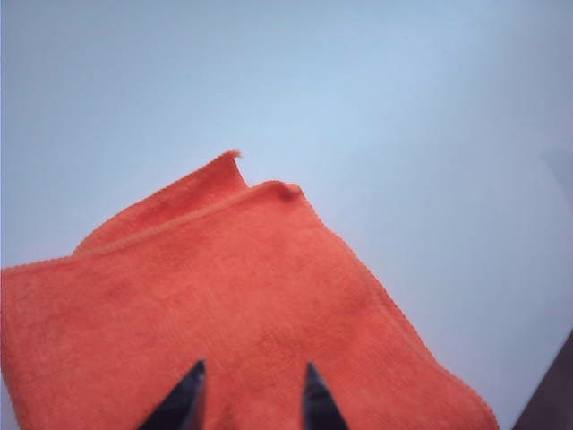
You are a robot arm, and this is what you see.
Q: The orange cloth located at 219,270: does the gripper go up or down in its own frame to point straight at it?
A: down
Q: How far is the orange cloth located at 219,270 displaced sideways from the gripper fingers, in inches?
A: left by 1.1 in
